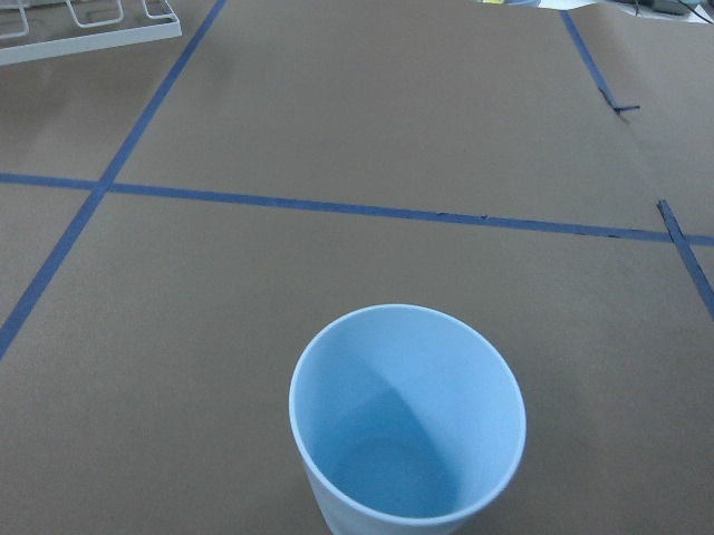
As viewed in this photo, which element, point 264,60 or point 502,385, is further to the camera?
point 264,60

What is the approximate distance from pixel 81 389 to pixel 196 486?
83mm

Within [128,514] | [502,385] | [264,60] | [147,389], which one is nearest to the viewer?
[502,385]

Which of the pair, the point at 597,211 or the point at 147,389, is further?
the point at 597,211

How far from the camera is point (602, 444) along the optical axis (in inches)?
10.10

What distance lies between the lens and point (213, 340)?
28.7cm

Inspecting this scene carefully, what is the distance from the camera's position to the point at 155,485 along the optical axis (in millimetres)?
233

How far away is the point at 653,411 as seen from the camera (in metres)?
0.271

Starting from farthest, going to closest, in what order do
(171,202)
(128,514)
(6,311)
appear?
(171,202) > (6,311) > (128,514)

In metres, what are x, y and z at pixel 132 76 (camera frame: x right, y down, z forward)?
(-0.209, -0.181, 0.481)

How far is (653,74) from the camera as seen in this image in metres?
0.542

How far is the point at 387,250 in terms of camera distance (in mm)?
342

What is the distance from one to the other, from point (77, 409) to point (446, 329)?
0.187 meters

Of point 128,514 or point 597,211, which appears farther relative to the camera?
point 597,211

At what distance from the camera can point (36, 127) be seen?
1.372 ft

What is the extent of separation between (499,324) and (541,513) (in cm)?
10.6

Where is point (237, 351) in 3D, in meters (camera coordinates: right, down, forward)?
(-0.066, 0.044, 0.283)

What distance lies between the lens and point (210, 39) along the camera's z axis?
1.772 feet

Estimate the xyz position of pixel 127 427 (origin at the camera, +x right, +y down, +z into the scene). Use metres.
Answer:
(-0.111, 0.076, 0.251)

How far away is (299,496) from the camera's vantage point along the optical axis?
0.233 metres

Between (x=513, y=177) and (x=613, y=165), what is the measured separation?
0.090m

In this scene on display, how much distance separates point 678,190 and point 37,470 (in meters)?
0.459
